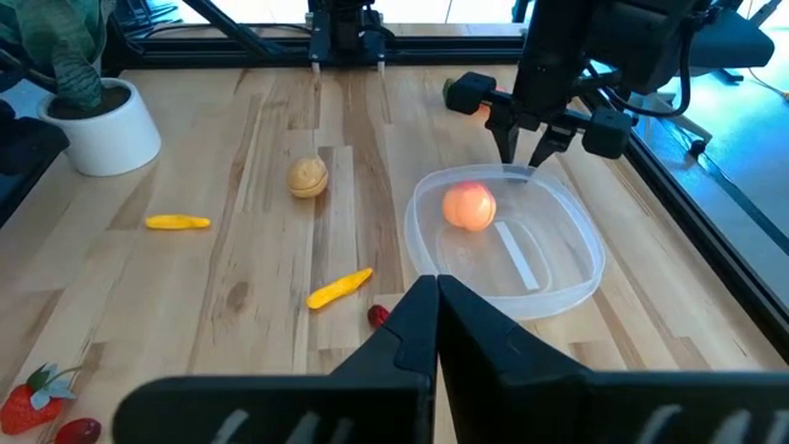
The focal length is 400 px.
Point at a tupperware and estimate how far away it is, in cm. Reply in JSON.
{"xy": [557, 274], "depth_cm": 39.0}
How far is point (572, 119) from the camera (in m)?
0.403
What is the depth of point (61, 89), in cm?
40.1
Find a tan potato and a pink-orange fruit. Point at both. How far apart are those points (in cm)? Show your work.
Tan potato: pixel (310, 175), depth ≈ 43.0 cm
Pink-orange fruit: pixel (469, 205), depth ≈ 40.8 cm
Difference across the image ≈ 17.0 cm
Depth difference = 43.0 - 40.8 = 2.2 cm
Total distance = √(difference across the image² + depth difference²) = √(17.0² + 2.2²) = 17.1 cm
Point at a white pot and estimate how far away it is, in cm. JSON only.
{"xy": [100, 128], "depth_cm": 41.8}
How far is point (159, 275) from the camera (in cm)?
36.9
